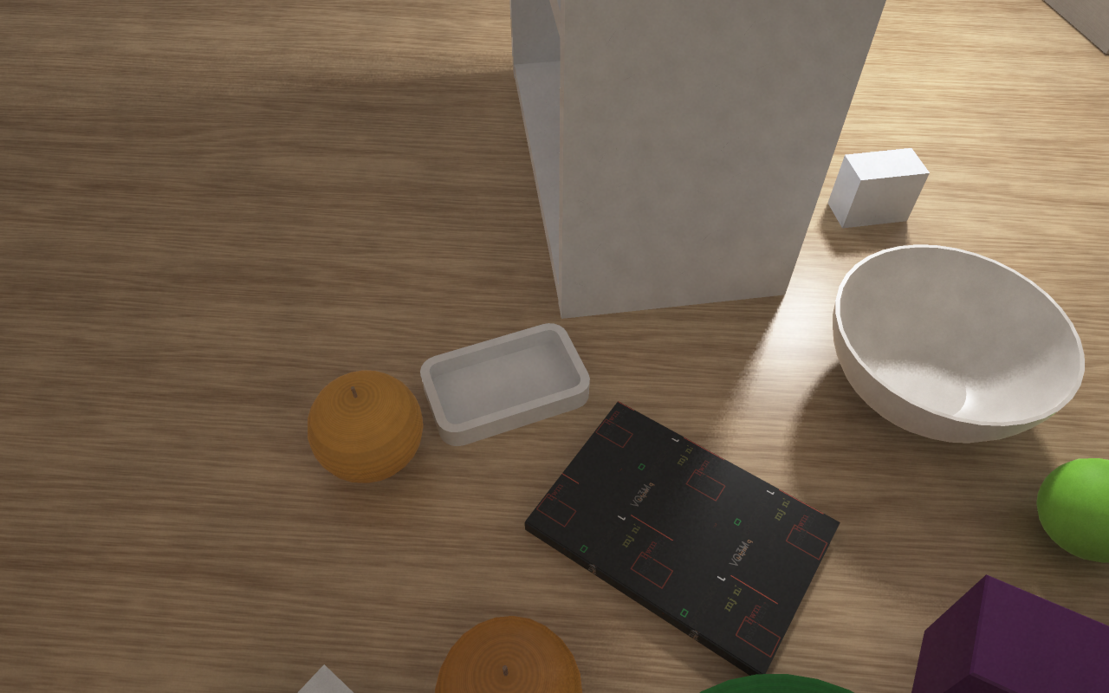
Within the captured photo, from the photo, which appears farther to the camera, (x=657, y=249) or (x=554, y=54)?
(x=554, y=54)

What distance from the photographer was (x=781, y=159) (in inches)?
22.24

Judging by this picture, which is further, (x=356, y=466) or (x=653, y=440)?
(x=653, y=440)

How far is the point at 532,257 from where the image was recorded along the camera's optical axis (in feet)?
2.348

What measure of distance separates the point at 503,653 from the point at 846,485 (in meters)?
0.292

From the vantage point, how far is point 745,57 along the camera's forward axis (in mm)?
495

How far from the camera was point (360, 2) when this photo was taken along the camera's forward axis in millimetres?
1014

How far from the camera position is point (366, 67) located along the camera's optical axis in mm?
917

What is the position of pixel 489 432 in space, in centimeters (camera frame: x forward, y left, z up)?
(58.9, 4.9, -6.6)

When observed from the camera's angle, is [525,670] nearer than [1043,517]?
Yes

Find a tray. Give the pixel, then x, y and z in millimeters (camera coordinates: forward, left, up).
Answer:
(504, 384), at (621, 40, -30)

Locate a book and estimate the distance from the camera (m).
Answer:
[686, 535], 0.529 m

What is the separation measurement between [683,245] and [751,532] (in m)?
0.229

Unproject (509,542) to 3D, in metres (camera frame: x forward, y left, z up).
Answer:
(0.539, 0.031, -0.137)

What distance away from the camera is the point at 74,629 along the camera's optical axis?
0.501 m

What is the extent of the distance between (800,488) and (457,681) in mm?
287

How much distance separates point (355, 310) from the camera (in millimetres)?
675

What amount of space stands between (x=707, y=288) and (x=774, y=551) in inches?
9.34

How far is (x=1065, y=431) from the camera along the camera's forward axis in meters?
0.596
